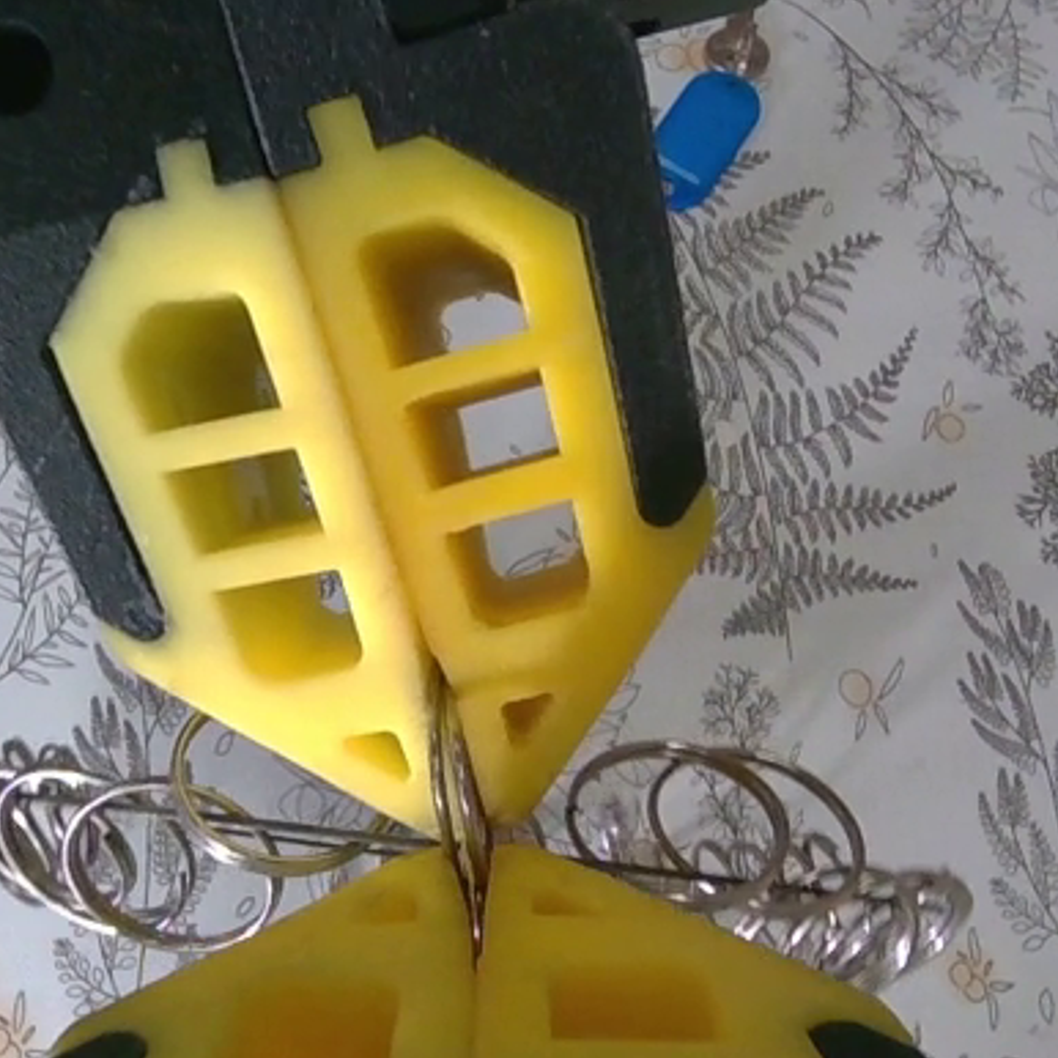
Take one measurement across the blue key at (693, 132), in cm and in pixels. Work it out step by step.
Actual span ≈ 2.3 cm
Opposite edges: (666, 113), (732, 161)
Apparent span = √((732 - 666)² + (161 - 113)²) = 82 px
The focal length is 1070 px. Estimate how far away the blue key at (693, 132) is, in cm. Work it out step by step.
Distance = focal length · actual span / apparent span = 1070 · 2.3 / 82 = 30.0 cm
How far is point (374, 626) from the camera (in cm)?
8.8
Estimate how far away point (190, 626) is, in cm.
8.9
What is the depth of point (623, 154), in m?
0.07
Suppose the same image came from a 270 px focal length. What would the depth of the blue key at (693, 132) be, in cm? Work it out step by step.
Distance = focal length · actual span / apparent span = 270 · 2.3 / 82 = 7.6 cm
